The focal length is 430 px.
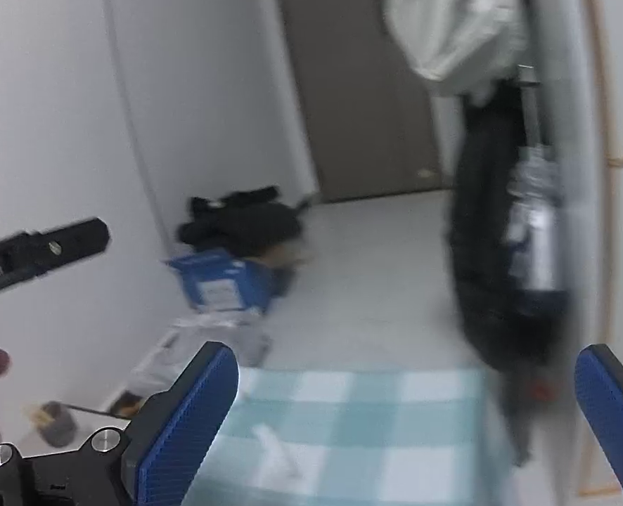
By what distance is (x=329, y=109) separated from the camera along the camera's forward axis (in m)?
2.622

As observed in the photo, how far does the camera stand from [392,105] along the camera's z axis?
2.466m

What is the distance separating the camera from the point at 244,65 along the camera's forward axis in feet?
7.322

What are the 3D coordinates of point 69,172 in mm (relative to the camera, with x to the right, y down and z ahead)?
(-771, -229, 1197)

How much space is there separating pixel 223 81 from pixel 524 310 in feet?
6.280

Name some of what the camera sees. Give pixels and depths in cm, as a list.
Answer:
- cloth (341,482): 42.0 cm

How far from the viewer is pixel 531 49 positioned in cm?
45.5

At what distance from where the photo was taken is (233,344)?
1.337 metres

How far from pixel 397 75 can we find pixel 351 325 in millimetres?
1617

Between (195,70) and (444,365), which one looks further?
(195,70)

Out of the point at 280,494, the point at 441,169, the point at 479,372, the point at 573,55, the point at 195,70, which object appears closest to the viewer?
the point at 573,55

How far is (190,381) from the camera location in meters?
0.097

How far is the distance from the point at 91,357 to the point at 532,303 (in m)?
1.233

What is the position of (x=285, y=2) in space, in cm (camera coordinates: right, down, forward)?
(-23.6, -155.7, 242.2)

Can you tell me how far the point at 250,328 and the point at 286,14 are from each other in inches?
78.61

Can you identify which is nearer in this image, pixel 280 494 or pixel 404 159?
pixel 280 494

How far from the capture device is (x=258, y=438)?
0.515 meters

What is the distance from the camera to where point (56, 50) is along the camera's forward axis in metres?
1.099
